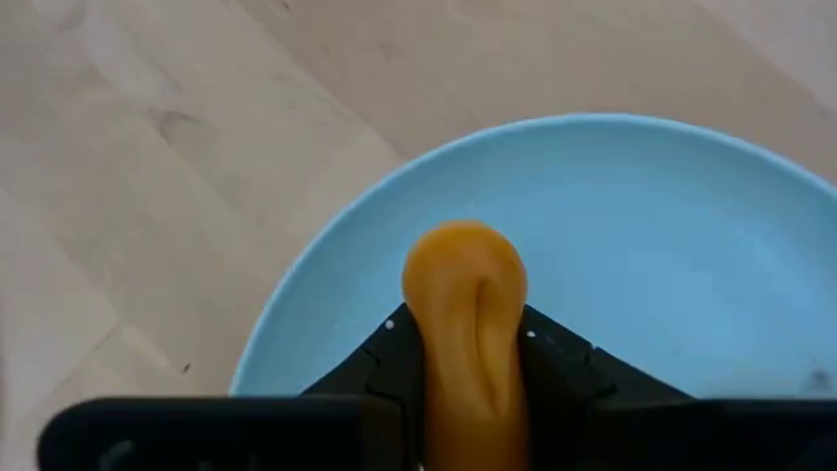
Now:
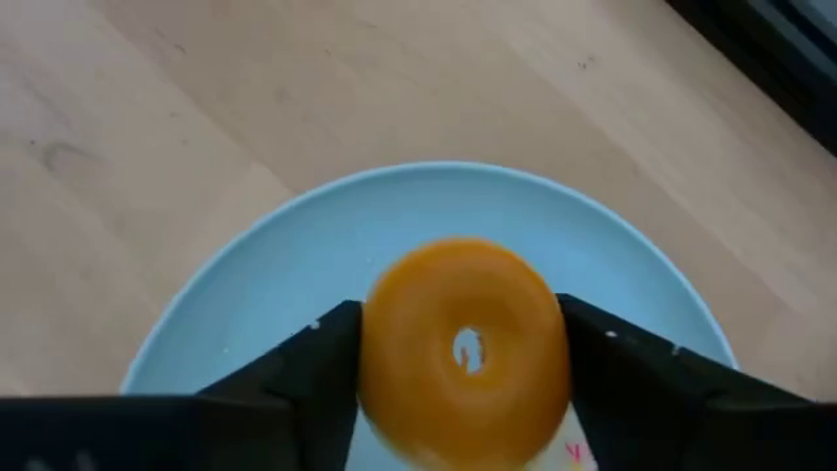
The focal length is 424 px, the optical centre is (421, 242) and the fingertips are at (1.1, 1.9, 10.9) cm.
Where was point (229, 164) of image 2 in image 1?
[337, 128]
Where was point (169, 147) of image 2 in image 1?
[276, 112]
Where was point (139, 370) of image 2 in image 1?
[255, 348]
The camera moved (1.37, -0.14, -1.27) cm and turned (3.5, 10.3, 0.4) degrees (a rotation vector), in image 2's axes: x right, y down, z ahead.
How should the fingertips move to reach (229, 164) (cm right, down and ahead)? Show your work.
In image 1: (337, 128)
Lens distortion: small
Corrected for the turn = (337, 128) rotated by (-3.5, -10.3, -0.4) degrees = (255, 151)
Parallax in x = 255 - 229 = 26 px
Pixels from centre = 255 - 421 = -166 px
Depth = (focal length · move right - pixels from centre · move ahead) / parallax = (424 · 1.37 - (-166) · (-1.27)) / 26 = (580.88 - 210.82) / 26 = 370.06 / 26 = 14.2 cm
Right of the camera = (x - centre x) · depth / focal length = (229 - 421) · 14.2 / 424 = -6.4 cm
Down from the camera = (y - centre y) · depth / focal length = (164 - 242) · 14.2 / 424 = -2.6 cm
Offset = (right, down, depth) - fingertips = (-6.4, -2.6, 14.2) - (1.1, 1.9, 10.9) = (-7.5, -4.5, 3.3) cm
If I closed now, would that point be between the fingertips? no
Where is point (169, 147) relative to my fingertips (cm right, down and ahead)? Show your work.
In image 1: (276, 112)
Lens distortion: small, but there's too little parallax to triangulate reliably
Depth ≈ 13.8 cm
Right of the camera = (x - centre x) · depth / focal length = (169 - 421) · 13.8 / 424 = -8.2 cm
Down from the camera = (y - centre y) · depth / focal length = (147 - 242) · 13.8 / 424 = -3.1 cm
Offset = (right, down, depth) - fingertips = (-8.2, -3.1, 13.8) - (1.1, 1.9, 10.9) = (-9.3, -5.0, 2.9) cm
If I closed now, would that point be between the fingertips? no
